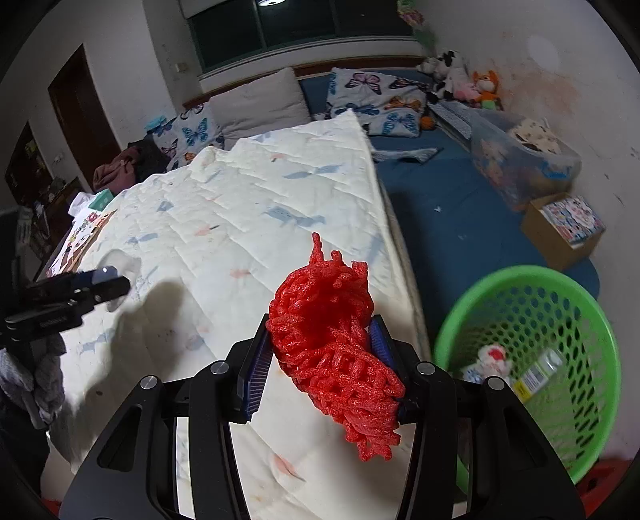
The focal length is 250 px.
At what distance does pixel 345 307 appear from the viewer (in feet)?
0.343

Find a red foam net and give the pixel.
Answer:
(332, 344)

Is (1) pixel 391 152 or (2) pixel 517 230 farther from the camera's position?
(1) pixel 391 152

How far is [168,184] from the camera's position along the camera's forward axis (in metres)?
0.476

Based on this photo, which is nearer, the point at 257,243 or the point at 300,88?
the point at 257,243

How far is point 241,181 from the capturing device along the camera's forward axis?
38.9 cm

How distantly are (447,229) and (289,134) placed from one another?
0.494 meters

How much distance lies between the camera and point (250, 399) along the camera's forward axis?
6.8 centimetres

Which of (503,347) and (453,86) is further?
(453,86)

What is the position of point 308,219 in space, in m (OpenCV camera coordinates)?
(-0.016, -0.045, 0.281)

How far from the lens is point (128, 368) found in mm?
180

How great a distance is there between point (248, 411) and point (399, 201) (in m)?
0.787

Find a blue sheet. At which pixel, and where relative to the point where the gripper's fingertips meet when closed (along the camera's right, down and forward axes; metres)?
[448,200], offset (0.414, -0.226, 0.591)

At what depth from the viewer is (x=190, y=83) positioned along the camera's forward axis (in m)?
1.555

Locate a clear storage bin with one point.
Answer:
(520, 160)

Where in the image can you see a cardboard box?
(564, 228)

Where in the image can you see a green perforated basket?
[530,357]

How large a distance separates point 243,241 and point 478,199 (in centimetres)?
77.4

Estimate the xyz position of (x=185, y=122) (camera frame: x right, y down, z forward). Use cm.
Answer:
(-93.4, -92.3, 129.8)

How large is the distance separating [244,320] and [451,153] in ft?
3.723

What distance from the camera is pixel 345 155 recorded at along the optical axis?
37.0 cm

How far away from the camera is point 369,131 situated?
3.907 ft
